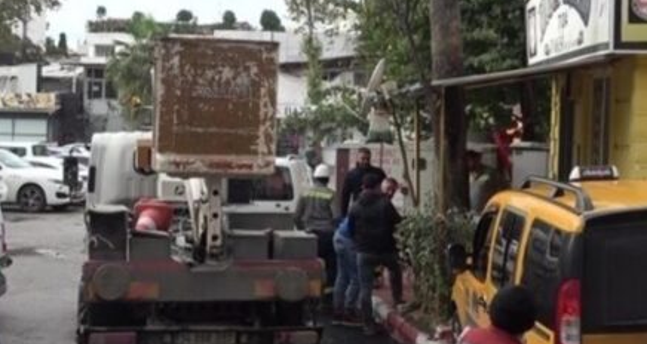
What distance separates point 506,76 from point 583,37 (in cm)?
92

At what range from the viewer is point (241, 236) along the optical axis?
11.1m

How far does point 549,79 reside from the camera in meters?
16.8

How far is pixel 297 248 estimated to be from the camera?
1117cm

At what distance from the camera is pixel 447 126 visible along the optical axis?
14.0m

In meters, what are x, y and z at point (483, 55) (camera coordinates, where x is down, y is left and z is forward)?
(-1.81, -2.47, 19.50)

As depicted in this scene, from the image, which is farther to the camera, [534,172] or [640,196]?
[534,172]

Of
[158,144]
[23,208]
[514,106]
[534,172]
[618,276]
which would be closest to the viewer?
[618,276]

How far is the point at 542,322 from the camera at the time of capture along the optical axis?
20.7ft

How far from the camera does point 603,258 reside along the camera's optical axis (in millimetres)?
6090

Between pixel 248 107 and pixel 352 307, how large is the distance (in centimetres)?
369

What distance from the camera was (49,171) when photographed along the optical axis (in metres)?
32.7

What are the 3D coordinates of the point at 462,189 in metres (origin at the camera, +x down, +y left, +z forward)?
(0.19, -1.53, 13.91)

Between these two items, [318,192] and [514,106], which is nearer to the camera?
[318,192]

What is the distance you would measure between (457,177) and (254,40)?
12.4ft

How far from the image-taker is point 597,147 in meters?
13.2

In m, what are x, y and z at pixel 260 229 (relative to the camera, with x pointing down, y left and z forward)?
(0.54, 0.60, 12.00)

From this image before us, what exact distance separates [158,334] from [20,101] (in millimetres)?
47484

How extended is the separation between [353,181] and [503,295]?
10.00 metres

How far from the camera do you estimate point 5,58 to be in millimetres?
78450

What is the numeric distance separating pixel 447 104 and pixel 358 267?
2074 mm

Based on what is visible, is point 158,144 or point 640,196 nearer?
point 640,196

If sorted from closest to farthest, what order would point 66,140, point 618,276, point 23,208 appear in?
point 618,276
point 23,208
point 66,140
